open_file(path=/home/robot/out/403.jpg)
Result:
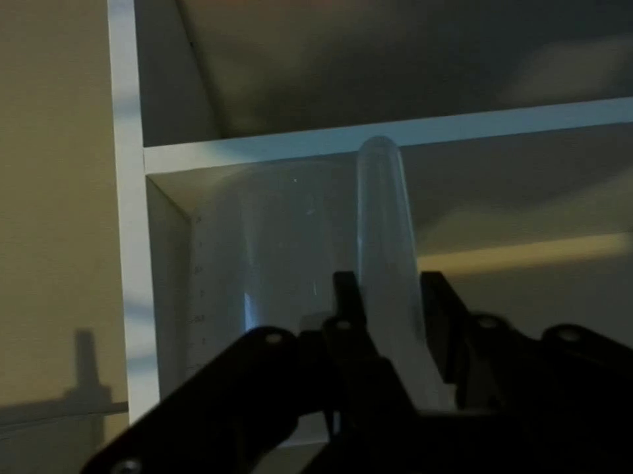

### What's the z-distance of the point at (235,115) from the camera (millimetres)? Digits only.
565

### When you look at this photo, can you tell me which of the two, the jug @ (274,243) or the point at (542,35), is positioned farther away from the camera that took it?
point at (542,35)

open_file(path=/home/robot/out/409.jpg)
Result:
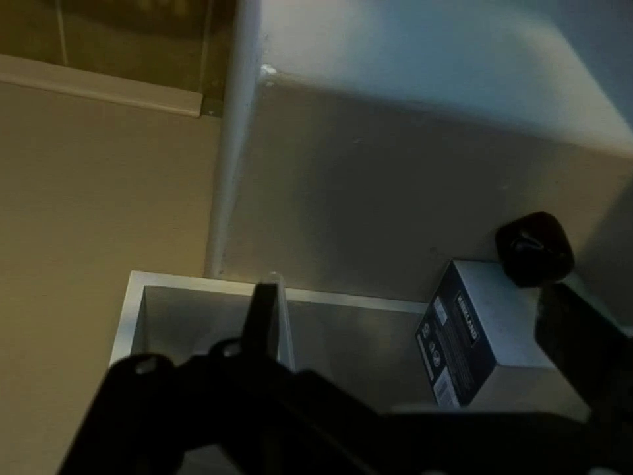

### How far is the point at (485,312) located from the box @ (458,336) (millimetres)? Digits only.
37

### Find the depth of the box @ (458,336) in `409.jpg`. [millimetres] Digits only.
400

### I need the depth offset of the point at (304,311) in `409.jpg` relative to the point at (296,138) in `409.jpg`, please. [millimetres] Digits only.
136

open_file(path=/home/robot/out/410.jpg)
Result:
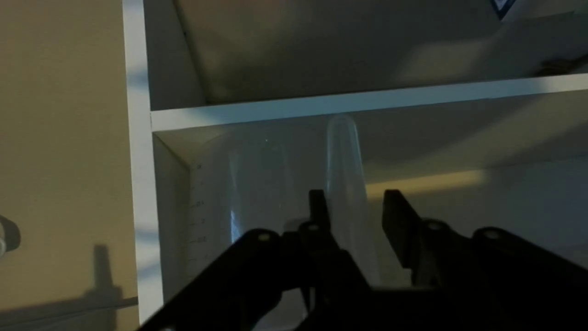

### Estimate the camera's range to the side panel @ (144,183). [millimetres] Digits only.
197

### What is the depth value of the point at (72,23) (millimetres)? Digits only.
619

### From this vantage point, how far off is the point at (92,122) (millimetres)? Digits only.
592

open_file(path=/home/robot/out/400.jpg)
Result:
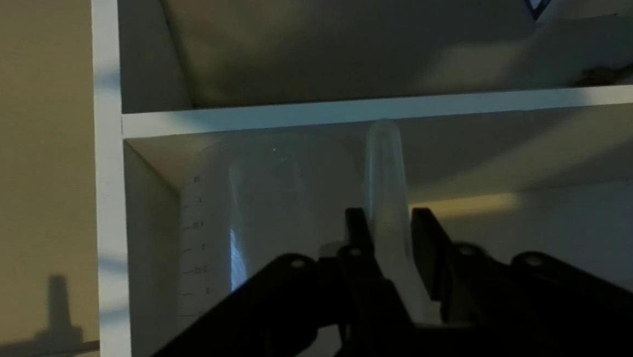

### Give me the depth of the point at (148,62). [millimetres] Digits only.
286

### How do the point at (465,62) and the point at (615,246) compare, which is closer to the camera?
point at (465,62)

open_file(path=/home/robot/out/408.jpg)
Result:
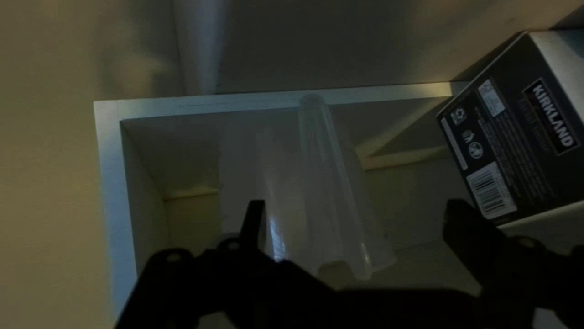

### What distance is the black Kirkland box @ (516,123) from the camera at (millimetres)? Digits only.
234

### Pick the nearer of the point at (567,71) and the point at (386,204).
point at (567,71)

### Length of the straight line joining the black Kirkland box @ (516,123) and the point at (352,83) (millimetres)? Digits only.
117

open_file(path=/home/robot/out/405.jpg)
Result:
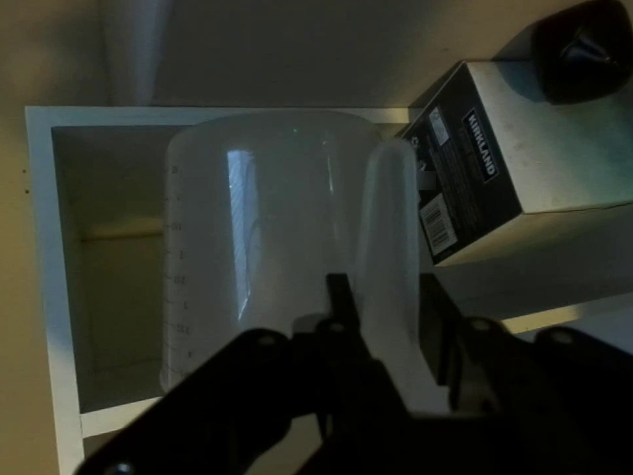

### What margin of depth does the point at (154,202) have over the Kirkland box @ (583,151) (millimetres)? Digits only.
182

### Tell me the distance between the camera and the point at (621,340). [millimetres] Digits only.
741

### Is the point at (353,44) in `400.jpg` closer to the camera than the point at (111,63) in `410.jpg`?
Yep

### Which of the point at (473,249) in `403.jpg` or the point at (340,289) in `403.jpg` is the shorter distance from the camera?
point at (340,289) in `403.jpg`

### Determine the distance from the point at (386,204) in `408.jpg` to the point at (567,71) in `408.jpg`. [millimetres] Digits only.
476

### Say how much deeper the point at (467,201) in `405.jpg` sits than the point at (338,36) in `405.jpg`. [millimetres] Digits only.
68

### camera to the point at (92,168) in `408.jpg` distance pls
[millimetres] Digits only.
548

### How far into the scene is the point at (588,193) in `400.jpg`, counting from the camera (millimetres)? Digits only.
683

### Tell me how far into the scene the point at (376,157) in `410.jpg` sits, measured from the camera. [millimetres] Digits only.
386

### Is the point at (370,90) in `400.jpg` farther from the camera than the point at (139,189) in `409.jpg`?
Nope

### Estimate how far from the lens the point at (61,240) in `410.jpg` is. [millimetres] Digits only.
560

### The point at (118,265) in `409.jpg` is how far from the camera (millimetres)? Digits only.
855

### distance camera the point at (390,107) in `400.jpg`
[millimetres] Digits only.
231

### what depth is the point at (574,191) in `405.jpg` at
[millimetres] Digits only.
308

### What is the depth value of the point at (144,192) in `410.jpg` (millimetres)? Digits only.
196

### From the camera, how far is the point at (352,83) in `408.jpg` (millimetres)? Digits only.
250

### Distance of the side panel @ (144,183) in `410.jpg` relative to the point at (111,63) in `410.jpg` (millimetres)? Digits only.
522

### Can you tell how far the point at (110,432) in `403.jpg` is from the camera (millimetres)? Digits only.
567

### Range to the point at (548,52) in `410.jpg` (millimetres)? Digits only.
603

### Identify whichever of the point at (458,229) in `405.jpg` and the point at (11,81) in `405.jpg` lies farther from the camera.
point at (11,81) in `405.jpg`

